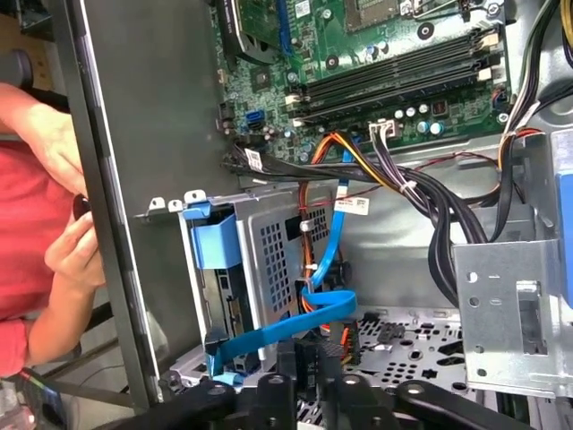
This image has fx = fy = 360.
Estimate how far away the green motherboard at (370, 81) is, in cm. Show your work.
Actual size ≈ 25.1 cm
Endpoints: (219, 81), (508, 81)
Apparent size = 508 - 219 = 289 px
Distance from the camera = focal length × actual size / apparent size = 360 × 25.1 / 289 = 31.3 cm
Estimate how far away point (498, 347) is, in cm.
13.8
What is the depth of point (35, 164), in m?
0.654
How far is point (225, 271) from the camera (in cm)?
21.4
